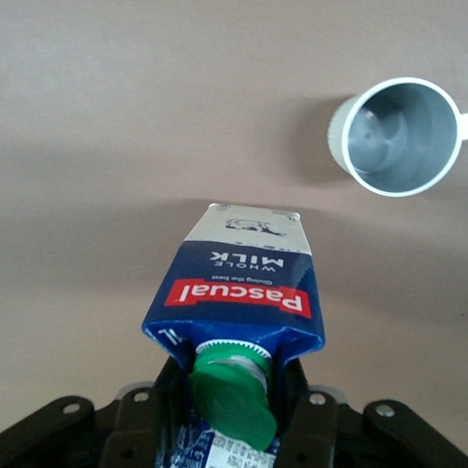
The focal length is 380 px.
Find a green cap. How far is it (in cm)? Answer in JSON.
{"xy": [234, 398], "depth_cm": 12.5}
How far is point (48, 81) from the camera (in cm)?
35.2
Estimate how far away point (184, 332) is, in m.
0.134
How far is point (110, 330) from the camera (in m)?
0.429
